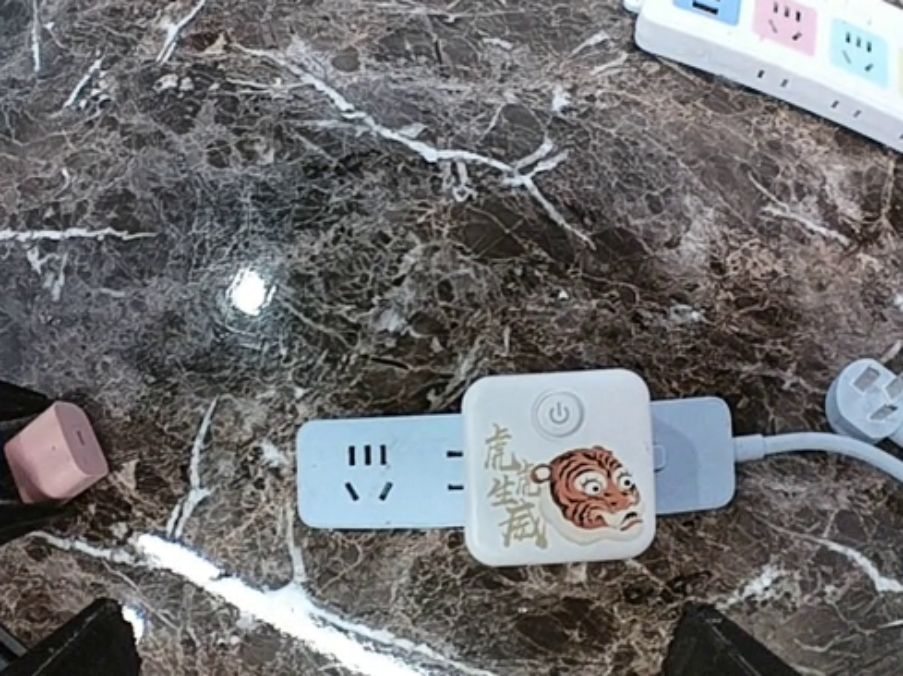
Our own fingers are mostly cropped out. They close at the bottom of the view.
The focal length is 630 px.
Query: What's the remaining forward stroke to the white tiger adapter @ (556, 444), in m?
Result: About 0.083 m
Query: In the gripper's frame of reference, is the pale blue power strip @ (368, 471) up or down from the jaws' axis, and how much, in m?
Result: Down 0.069 m
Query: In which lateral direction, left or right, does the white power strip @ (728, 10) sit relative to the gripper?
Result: Right
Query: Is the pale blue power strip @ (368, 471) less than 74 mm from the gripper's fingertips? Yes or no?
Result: No
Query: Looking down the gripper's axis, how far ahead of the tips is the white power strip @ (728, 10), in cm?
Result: About 23.6 cm
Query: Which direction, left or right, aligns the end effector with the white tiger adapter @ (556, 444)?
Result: Right
